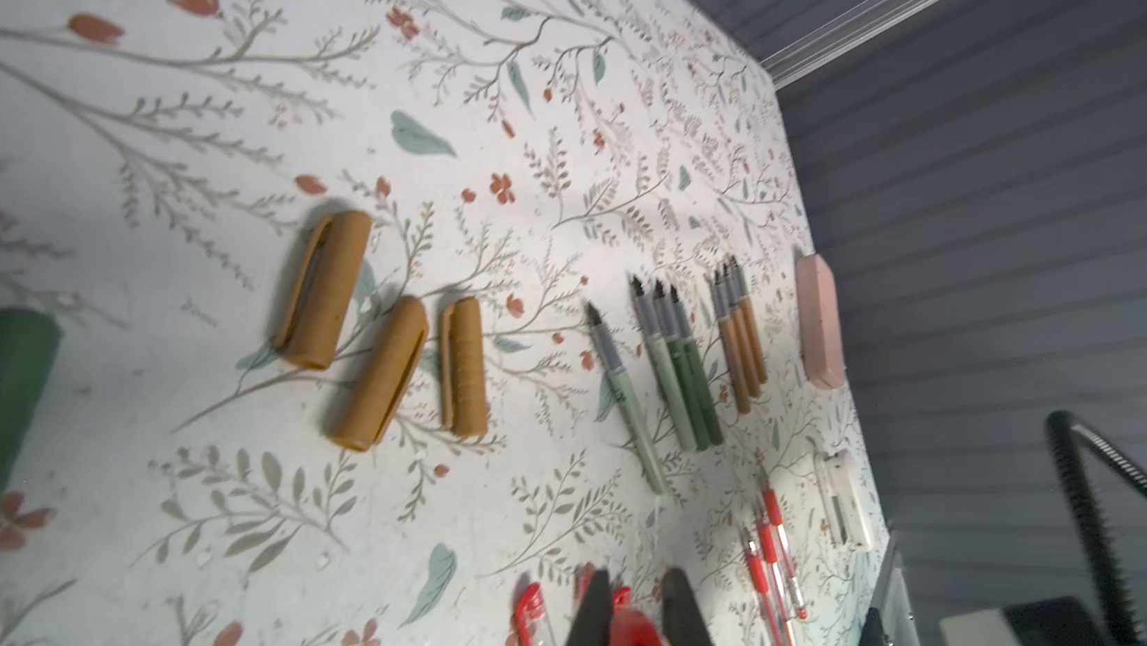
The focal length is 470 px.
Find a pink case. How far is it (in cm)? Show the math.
Location: (817, 295)
Endpoints: (810, 255), (826, 388)
Apparent size = √((826 − 810)² + (388 − 255)²) = 134 px
Real size ≈ 16.6 cm
Distance = focal length × real size ÷ apparent size = 470 × 16.6 ÷ 134 = 58.2 cm
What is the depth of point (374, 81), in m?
0.202
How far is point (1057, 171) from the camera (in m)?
0.604
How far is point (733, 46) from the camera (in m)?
0.614
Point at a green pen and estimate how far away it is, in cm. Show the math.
Location: (617, 376)
Endpoints: (589, 303), (662, 493)
Apparent size = √((662 − 589)² + (493 − 303)²) = 204 px
Real size ≈ 12.1 cm
Distance = focal length × real size ÷ apparent size = 470 × 12.1 ÷ 204 = 27.9 cm
